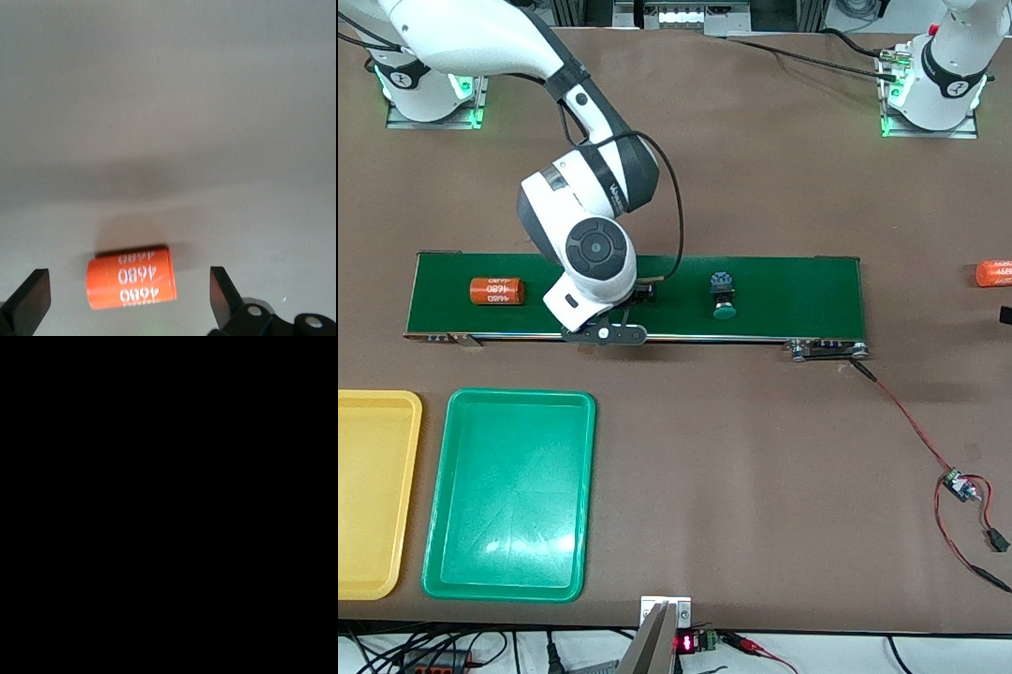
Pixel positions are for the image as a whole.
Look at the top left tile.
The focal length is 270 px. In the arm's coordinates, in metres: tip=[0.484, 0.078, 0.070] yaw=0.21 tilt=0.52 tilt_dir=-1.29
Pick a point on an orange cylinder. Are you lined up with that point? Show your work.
Orange cylinder: at (131, 278)
Where the gripper would land: (131, 191)
Error right in the image ≈ -0.004 m
Error up in the image ≈ -0.072 m
Image right, in the arm's axes = (cos(yaw), sin(yaw)) = (cos(0.21), sin(0.21)) = (0.978, 0.208)
Image up, in the arm's axes = (-sin(yaw), cos(yaw)) = (-0.208, 0.978)
Move = error right · image right + error up · image up = -0.004 · (0.978, 0.208) + (-0.072) · (-0.208, 0.978) = (0.011, -0.071) m
Target = tip + move = (0.484, 0.078) + (0.011, -0.071) = (0.495, 0.007) m
Distance to move = √(0.011² + (-0.071)²) = 0.072 m
Lined up (within 0.02 m)? 0.072 ≥ 0.02, so no
